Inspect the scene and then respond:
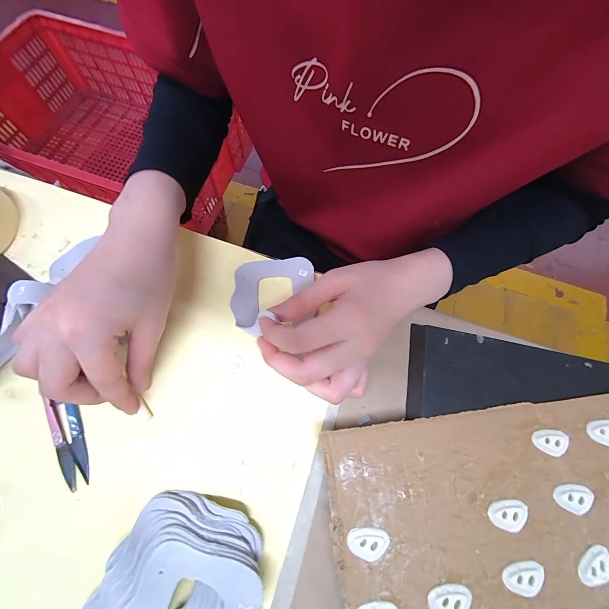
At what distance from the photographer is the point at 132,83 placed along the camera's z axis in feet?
2.568

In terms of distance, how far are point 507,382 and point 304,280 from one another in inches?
7.29

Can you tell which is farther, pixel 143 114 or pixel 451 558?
pixel 143 114

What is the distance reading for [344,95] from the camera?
0.667 ft

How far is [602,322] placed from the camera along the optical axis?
3.366 feet

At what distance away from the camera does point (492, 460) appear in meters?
0.196

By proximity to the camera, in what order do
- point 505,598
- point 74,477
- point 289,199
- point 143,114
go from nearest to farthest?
point 505,598, point 74,477, point 289,199, point 143,114

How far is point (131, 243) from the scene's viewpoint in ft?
0.612

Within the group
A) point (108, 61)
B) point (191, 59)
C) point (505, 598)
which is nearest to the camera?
point (505, 598)

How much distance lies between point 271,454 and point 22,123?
1.072 m

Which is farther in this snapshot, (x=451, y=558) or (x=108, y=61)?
(x=108, y=61)

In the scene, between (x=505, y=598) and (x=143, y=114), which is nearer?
(x=505, y=598)

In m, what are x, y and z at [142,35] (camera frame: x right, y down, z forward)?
(-0.144, -0.239, 0.244)

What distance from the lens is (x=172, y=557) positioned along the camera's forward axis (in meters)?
0.173

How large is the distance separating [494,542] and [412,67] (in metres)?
0.307

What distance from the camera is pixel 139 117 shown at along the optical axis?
84.4 centimetres

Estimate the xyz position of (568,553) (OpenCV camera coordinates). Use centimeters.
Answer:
(17.1, 16.1, 17.9)

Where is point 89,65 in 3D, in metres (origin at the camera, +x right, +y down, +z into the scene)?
(-0.608, -0.676, 0.778)

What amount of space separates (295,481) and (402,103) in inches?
11.18

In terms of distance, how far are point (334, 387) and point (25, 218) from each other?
13.08 inches

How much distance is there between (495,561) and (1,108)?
3.973ft

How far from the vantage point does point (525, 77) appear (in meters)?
0.156

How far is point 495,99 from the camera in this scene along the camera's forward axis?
16.9 cm
